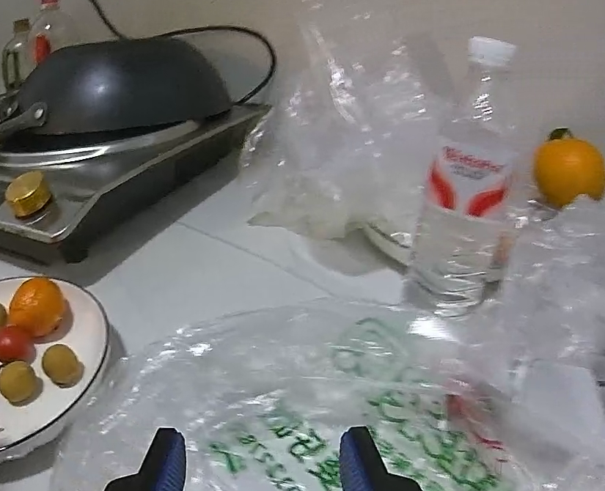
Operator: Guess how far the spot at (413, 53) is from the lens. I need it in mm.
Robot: Roughly 571 mm.
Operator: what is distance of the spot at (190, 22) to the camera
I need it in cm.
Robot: Roughly 66.6 cm.
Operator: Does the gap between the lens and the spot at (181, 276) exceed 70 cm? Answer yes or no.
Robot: No.
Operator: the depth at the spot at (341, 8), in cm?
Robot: Roughly 57.8 cm.
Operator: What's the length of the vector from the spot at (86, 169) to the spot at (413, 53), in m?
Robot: Roughly 0.441 m.
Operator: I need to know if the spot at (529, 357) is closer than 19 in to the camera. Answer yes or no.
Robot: Yes.
